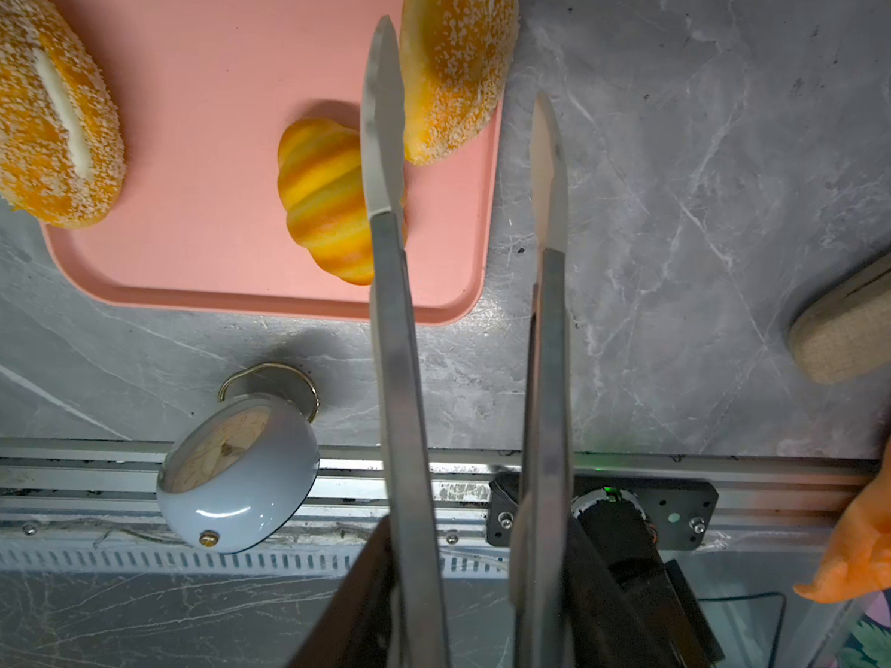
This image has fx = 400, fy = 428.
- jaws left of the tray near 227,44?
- nope
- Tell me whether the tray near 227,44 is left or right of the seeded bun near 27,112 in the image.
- right
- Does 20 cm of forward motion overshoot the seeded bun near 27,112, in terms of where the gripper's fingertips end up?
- yep
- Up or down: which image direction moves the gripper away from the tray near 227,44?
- down
